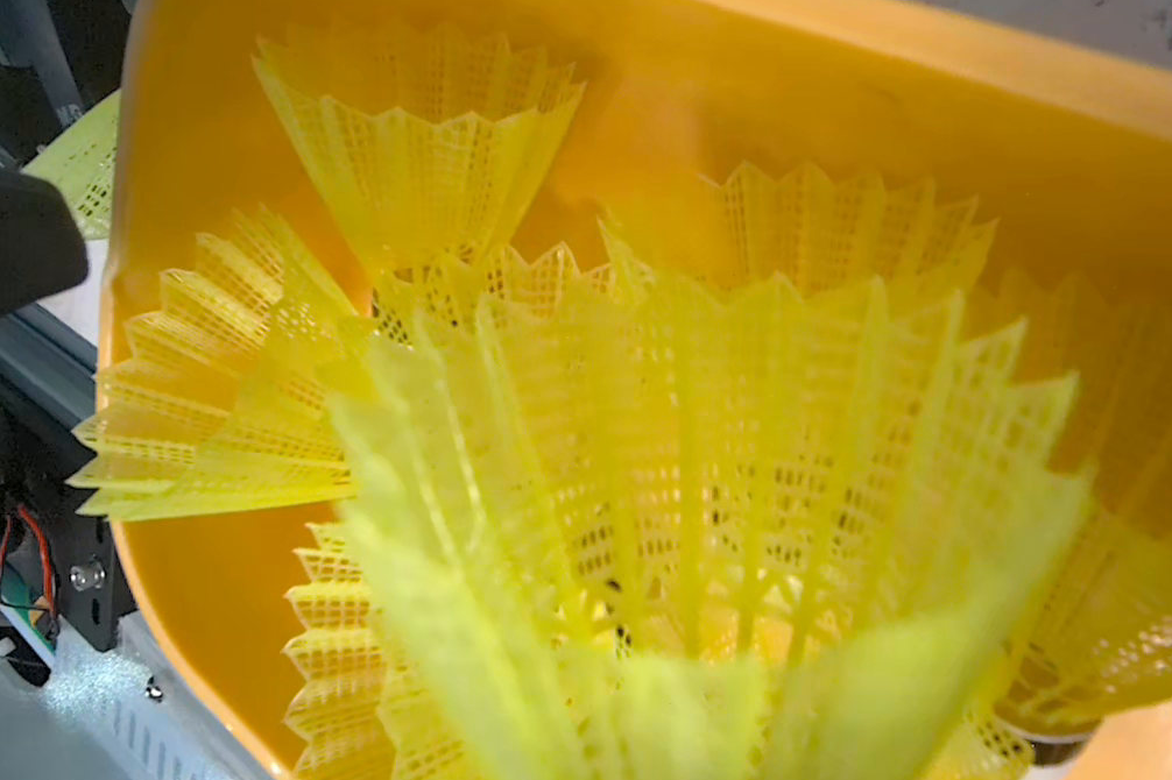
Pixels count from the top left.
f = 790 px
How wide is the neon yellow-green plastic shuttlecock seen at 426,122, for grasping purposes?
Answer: around 5.5 cm
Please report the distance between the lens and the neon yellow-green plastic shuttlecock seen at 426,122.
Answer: around 14.6 cm
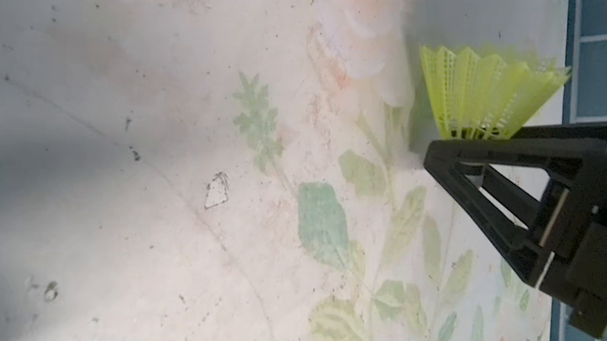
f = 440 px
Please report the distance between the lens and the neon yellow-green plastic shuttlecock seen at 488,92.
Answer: around 21.1 cm
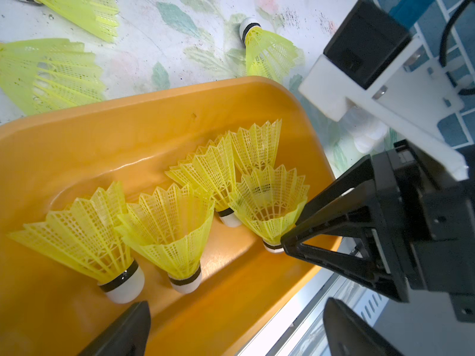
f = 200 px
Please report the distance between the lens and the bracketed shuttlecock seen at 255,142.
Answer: around 17.7 cm
